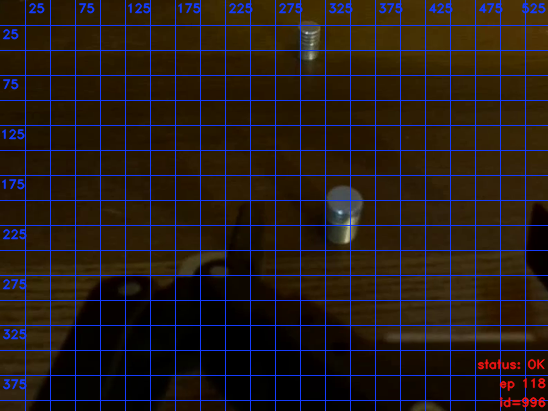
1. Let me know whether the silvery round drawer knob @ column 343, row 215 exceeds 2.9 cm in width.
No
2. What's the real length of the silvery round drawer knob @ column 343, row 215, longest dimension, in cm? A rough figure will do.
2
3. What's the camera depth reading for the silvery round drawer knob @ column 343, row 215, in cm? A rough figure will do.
16
